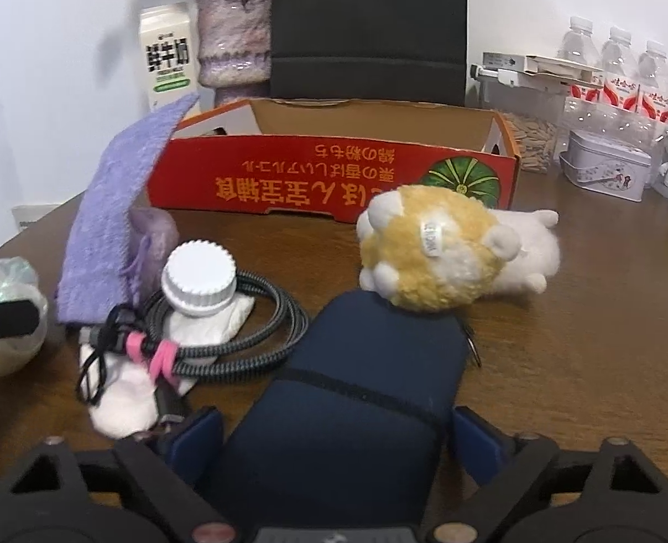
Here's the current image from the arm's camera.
Operator: What depth would a depth sensor at the camera report for the navy blue pouch @ (352, 399)? A rough figure will do.
Robot: 140 mm
Operator: Camera distance of the white-capped bottle @ (200, 280)? A rough figure will do.
Robot: 201 mm
Operator: How far is it from the wooden table @ (612, 361) over to the red cardboard box @ (335, 178)? A rough figure will do.
Robot: 224 mm
Operator: What's the range from the camera to the wooden table @ (612, 361)? A rough figure will do.
Robot: 184 mm
Operator: Camera-to-tin @ (606, 172) range? A rough figure will do.
Robot: 407 mm
Operator: Calculate the distance from the white-capped bottle @ (200, 280) to the white cloth @ (125, 399). A rough figure will do.
Robot: 71 mm
Operator: depth check: the white cloth @ (125, 399) vs the red cardboard box @ (335, 178), which is farther
Robot: the red cardboard box
